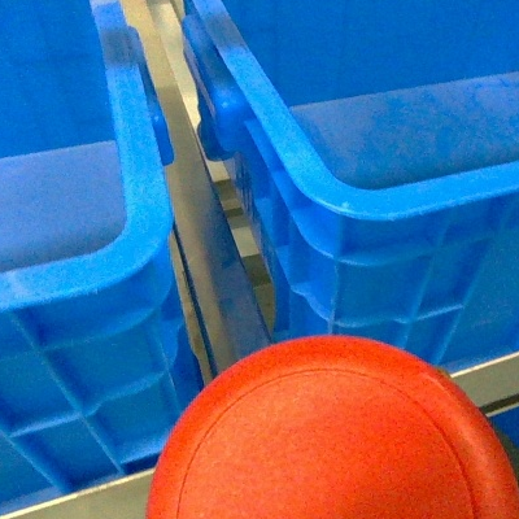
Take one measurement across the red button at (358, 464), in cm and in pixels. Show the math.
True size ≈ 4.4 cm
Edges: (158, 464), (509, 464)
Size in the image = 509 − 158 = 351 px
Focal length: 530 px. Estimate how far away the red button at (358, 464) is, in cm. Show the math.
Distance from the camera = focal length × true size ÷ size in the image = 530 × 4.4 ÷ 351 = 6.6 cm
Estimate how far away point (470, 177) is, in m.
0.188
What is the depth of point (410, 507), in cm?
6.2
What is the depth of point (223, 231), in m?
0.377
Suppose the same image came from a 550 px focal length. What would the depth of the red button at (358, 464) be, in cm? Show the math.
Distance from the camera = focal length × true size ÷ size in the image = 550 × 4.4 ÷ 351 = 6.9 cm
